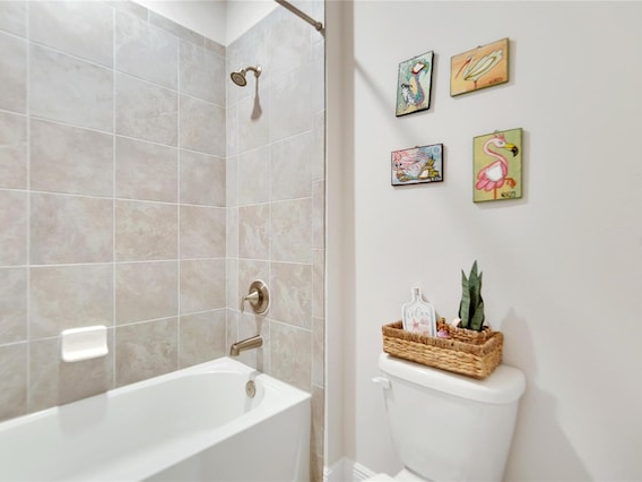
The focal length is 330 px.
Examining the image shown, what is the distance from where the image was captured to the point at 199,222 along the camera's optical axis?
1.78 metres

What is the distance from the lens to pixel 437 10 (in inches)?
44.4

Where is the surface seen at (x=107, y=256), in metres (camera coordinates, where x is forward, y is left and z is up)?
(1.46, 0.96, -0.07)

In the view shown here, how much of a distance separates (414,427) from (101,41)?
1969mm

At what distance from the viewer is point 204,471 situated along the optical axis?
3.39ft

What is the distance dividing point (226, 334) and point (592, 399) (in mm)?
1635

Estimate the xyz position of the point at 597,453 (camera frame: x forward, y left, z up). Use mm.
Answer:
(858, -720, -553)

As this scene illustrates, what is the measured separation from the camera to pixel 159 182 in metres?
1.62

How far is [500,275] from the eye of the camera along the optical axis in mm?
1005

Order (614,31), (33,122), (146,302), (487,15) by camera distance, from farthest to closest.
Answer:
1. (146,302)
2. (33,122)
3. (487,15)
4. (614,31)

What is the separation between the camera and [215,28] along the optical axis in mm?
1838

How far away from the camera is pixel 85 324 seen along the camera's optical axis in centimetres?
141

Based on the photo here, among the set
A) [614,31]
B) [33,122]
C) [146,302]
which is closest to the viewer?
[614,31]

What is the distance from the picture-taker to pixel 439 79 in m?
1.13

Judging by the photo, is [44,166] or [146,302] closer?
[44,166]

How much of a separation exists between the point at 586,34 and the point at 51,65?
185cm

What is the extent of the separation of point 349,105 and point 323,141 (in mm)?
197

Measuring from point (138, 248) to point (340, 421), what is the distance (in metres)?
1.22

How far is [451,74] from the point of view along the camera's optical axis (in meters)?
1.09

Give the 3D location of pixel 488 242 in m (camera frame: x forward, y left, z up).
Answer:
(1.02, -0.52, -0.01)

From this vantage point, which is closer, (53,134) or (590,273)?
(590,273)

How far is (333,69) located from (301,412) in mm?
1452

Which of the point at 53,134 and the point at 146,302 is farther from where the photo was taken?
the point at 146,302
